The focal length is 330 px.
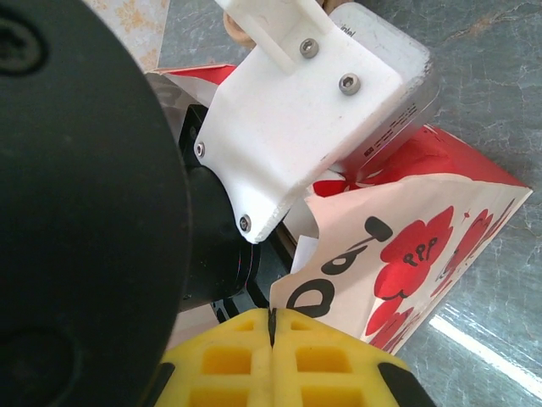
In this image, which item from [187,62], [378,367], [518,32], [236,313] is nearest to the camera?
[378,367]

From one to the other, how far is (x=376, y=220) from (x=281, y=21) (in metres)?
0.068

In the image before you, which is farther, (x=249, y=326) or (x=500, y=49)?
(x=500, y=49)

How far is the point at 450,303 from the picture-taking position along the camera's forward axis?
29.5 centimetres

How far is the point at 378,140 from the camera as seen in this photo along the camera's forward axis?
4.59 inches

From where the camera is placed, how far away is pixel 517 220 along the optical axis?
0.855 ft

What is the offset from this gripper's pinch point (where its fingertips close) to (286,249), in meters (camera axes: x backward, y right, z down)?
(-0.026, 0.004, -0.018)

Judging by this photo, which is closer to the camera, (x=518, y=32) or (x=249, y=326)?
(x=249, y=326)

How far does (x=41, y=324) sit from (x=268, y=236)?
0.086 m

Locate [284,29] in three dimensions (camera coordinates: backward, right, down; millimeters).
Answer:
(-94, 3, -49)

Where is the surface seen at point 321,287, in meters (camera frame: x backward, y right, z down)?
(-0.111, 0.016, 0.029)

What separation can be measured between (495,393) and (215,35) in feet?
1.829

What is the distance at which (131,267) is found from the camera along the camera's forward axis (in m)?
0.045

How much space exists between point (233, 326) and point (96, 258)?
4.4 cm

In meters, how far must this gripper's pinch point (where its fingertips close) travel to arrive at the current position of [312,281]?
0.020

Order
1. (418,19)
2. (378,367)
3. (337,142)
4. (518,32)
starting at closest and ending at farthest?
(378,367) < (337,142) < (518,32) < (418,19)

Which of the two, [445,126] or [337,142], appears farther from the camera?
[445,126]

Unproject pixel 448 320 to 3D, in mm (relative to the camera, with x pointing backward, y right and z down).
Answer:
(-297, 157, 109)

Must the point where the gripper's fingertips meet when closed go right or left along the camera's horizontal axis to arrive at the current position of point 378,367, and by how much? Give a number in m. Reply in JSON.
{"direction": "right", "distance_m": 0.019}

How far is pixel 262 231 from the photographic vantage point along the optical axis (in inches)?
4.36

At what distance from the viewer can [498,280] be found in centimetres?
27.1

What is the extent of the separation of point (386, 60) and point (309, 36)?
23 mm

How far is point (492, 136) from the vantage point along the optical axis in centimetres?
27.1

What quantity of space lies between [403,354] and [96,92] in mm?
360

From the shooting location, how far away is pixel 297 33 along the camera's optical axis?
0.095 metres

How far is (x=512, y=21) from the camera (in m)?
0.260

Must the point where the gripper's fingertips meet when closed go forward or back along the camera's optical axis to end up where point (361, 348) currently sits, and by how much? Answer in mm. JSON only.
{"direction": "back", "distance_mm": 25}
